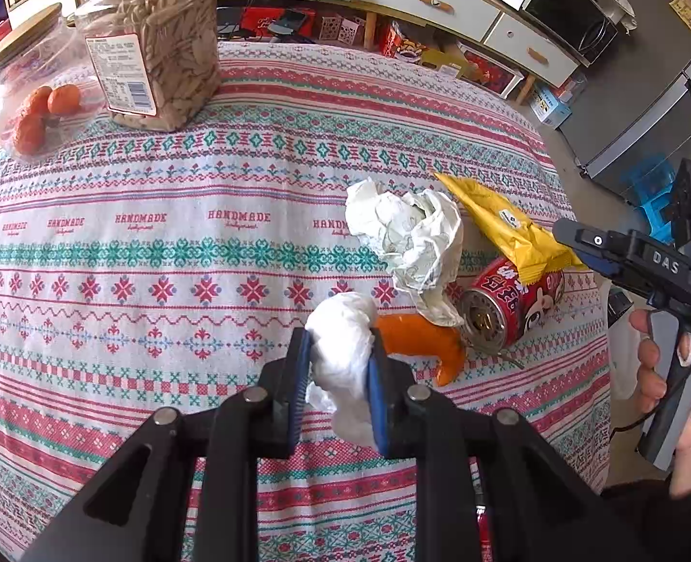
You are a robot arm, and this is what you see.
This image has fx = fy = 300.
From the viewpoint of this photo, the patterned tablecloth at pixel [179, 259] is 0.16 metres away.
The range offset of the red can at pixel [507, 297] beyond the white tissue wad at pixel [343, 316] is 0.06 metres.
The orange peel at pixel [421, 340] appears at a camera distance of 0.17 metres.
